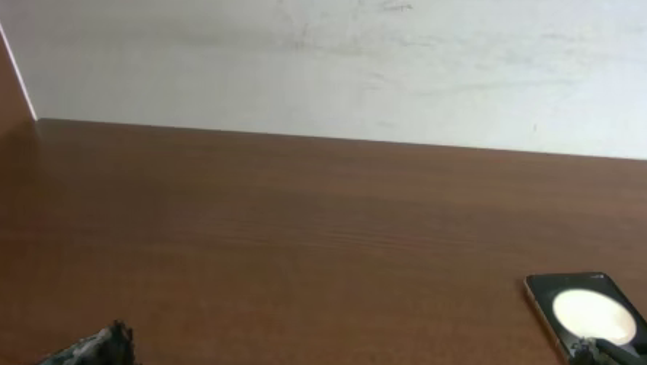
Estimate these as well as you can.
How far does the surface at (641, 255) sit from the surface at (329, 173)?
A) 0.33 meters
B) 0.54 meters
A
Depth to the surface at (329, 173), please.
A) 0.37 meters
B) 0.55 meters
C) 0.25 meters
D) 0.17 meters
B
Checking: how far is the surface at (563, 313) from my camera right now?
A) 0.56 meters
B) 0.33 meters
B
Given the surface at (641, 255) and the surface at (26, 207), return the one closer to the camera.
A) the surface at (641, 255)
B) the surface at (26, 207)
A
Checking: how far is the surface at (307, 307) from my camera right now?
A) 0.35 meters
B) 0.53 meters
A
between the surface at (281, 90) and the surface at (489, 175) which is further from camera
A) the surface at (489, 175)
B) the surface at (281, 90)
B
